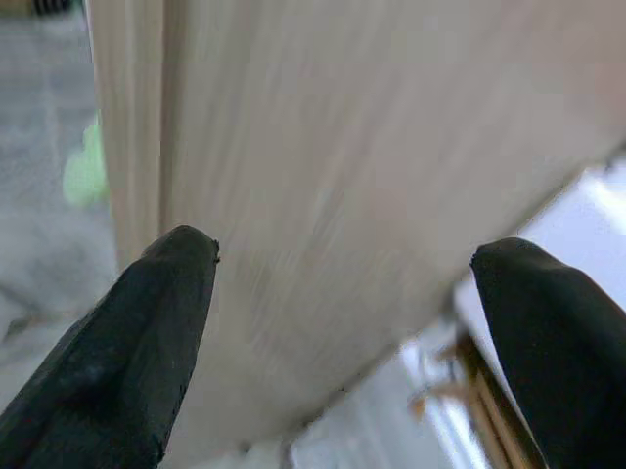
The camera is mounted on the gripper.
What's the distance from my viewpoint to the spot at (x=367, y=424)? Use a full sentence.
From the lens, the spot at (x=367, y=424) is about 530mm away.

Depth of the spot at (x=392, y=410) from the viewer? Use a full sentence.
The estimated depth of the spot at (x=392, y=410) from the camera is 469mm.

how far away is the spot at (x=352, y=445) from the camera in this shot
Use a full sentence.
From where the picture was taken, the spot at (x=352, y=445) is about 582mm away.

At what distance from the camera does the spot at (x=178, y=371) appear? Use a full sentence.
Along the camera's viewing axis, the spot at (x=178, y=371) is 74mm out.

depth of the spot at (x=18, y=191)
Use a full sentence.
Relative to the camera, the spot at (x=18, y=191) sits at a depth of 902mm.

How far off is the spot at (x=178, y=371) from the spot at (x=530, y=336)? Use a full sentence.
The real-world distance between the spot at (x=530, y=336) and the spot at (x=178, y=371) is approximately 67mm.

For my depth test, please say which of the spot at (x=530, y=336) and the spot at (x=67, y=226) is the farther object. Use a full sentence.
Between the spot at (x=67, y=226) and the spot at (x=530, y=336), the one that lies farther from the camera is the spot at (x=67, y=226).

